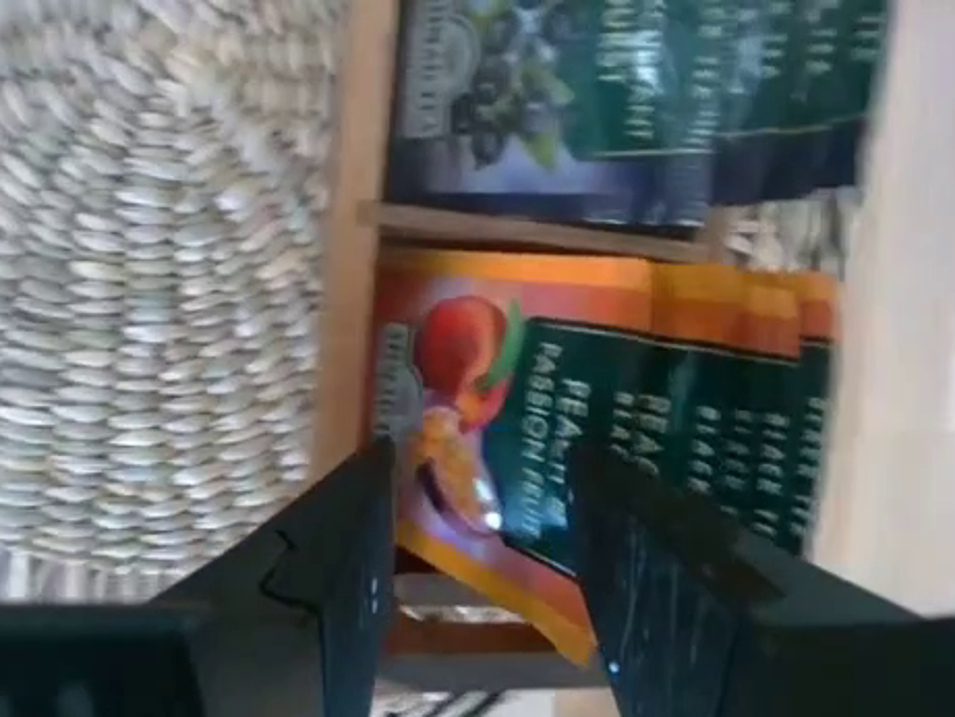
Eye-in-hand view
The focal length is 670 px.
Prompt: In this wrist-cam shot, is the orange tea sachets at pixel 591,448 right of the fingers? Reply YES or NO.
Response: YES.

